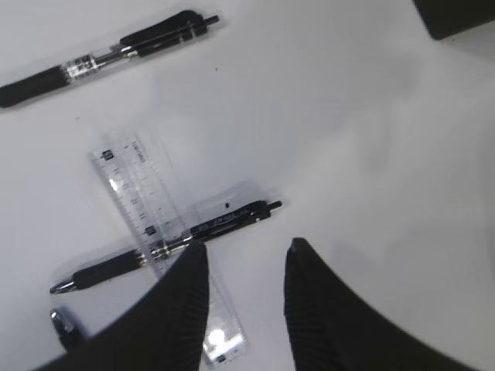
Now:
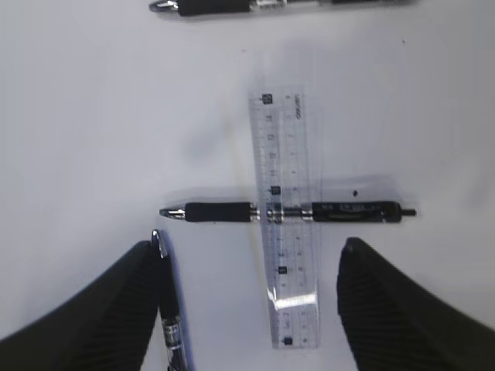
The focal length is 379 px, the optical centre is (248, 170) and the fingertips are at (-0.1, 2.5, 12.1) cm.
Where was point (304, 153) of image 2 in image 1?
[162, 189]
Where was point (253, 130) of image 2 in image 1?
[106, 186]
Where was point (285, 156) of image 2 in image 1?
[146, 198]
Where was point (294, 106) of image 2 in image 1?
[135, 153]
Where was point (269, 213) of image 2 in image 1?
[154, 253]
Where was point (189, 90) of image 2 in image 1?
[39, 170]
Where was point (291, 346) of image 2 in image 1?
[226, 361]
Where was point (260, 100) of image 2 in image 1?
[102, 158]
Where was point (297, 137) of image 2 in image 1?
[149, 178]
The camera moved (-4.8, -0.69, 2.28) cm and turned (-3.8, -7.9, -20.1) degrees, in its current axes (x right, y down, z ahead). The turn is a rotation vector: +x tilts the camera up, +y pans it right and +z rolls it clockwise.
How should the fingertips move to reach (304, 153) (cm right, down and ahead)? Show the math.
Same point in image 1: (162, 189)
Lens distortion: small
Without the rotation = (162, 189) rotated by (3.8, 7.9, 20.1) degrees = (218, 143)
Disparity in x = 218 - 304 = -86 px
Pixels from centre = 218 - 248 = -30 px
Depth = (focal length * move right - pixels from centre * move ahead) / disparity = (379 * (-4.8) - (-30) * 2.28) / (-86) = (-1819.2 - (-68.4)) / (-86) = -1750.8 / (-86) = 20.4 cm
Right of the camera = (x - centre x) * depth / focal length = (304 - 248) * 20.4 / 379 = 3.0 cm
Down from the camera = (y - centre y) * depth / focal length = (153 - 170) * 20.4 / 379 = -0.9 cm
From the fingertips = (right, down, depth) - fingertips = (3.0, -0.9, 20.4) - (-0.1, 2.5, 12.1) = (3.1, -3.4, 8.3) cm
Between the fingers? no
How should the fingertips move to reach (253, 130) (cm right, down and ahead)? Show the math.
Same point in image 1: (106, 186)
Lens distortion: small
Without the rotation = (106, 186) rotated by (3.8, 7.9, 20.1) degrees = (169, 122)
Disparity in x = 169 - 253 = -84 px
Pixels from centre = 169 - 248 = -79 px
Depth = (focal length * move right - pixels from centre * move ahead) / disparity = (379 * (-4.8) - (-79) * 2.28) / (-84) = (-1819.2 - (-180.12)) / (-84) = -1639.08 / (-84) = 19.5 cm
Right of the camera = (x - centre x) * depth / focal length = (253 - 248) * 19.5 / 379 = 0.3 cm
Down from the camera = (y - centre y) * depth / focal length = (130 - 170) * 19.5 / 379 = -2.1 cm
From the fingertips = (right, down, depth) - fingertips = (0.3, -2.1, 19.5) - (-0.1, 2.5, 12.1) = (0.4, -4.6, 7.4) cm
Between the fingers? no
